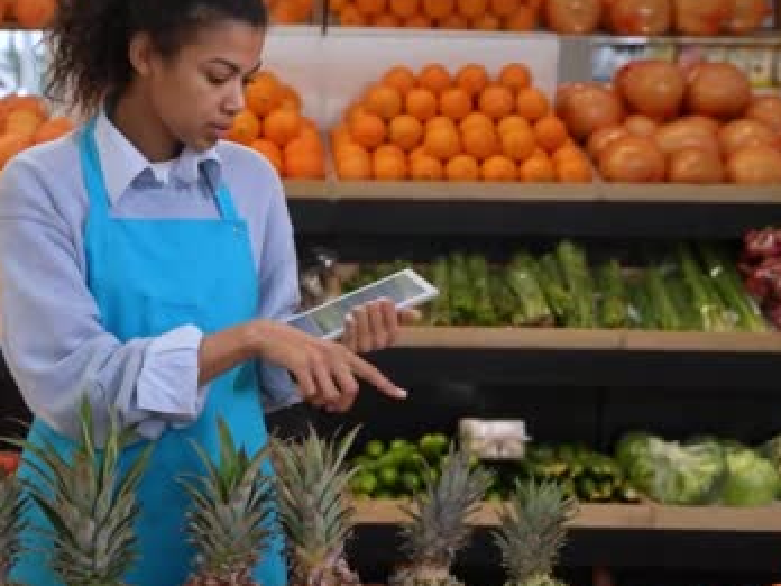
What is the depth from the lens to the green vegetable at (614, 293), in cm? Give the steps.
Edge pixels: (607, 261), (617, 328)
Physical span across the line of sight ≈ 20.6 cm
Span in the image = √((617 - 607)² + (328 - 261)²) = 68 px
Focal length ≈ 1660 px
Distance = focal length · physical span / span in the image = 1660 · 20.6 / 68 = 502.9 cm
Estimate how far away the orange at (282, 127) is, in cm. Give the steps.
Edge pixels: (262, 127), (302, 127)
Physical span across the line of sight ≈ 12.1 cm
Span in the image = 302 - 262 = 40 px
Distance = focal length · physical span / span in the image = 1660 · 12.1 / 40 = 502.1 cm
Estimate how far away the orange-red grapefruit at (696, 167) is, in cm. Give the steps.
Edge pixels: (668, 166), (724, 166)
Physical span across the line of sight ≈ 16.9 cm
Span in the image = 724 - 668 = 56 px
Distance = focal length · physical span / span in the image = 1660 · 16.9 / 56 = 501.0 cm
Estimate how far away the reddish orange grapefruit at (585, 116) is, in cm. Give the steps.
Edge pixels: (556, 111), (625, 111)
Physical span across the line of sight ≈ 21.8 cm
Span in the image = 625 - 556 = 69 px
Distance = focal length · physical span / span in the image = 1660 · 21.8 / 69 = 524.5 cm
